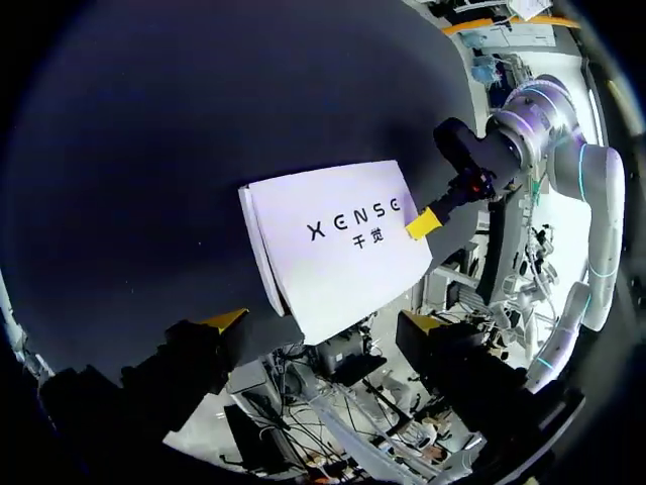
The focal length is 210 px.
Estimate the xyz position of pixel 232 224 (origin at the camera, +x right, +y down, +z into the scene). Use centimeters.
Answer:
(-9.7, -1.3, 21.0)

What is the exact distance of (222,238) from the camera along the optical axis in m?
0.207

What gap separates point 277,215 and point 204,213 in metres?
0.084

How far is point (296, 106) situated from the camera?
213mm

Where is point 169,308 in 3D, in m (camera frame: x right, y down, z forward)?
(-0.177, 0.081, 0.185)

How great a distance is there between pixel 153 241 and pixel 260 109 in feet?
0.590

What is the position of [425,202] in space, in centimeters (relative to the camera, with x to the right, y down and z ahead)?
(19.4, -6.7, 37.4)

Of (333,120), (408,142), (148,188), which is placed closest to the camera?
(148,188)

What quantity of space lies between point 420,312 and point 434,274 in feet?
1.763

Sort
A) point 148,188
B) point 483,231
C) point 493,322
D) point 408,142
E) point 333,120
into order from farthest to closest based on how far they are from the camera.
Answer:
point 493,322, point 483,231, point 408,142, point 333,120, point 148,188

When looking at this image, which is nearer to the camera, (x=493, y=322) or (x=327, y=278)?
(x=327, y=278)

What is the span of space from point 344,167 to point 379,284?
12.7cm

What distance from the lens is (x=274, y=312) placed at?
256 millimetres

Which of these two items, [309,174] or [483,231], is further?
[483,231]

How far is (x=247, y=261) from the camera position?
226 mm

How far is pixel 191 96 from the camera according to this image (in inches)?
5.94

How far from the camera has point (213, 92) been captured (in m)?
0.162

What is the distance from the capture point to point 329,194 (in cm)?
20.2

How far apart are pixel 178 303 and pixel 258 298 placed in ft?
0.327

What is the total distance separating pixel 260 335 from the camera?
0.253 m

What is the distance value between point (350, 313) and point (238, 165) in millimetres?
186

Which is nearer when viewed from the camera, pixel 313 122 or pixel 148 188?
pixel 148 188

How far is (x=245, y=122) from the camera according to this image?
190mm
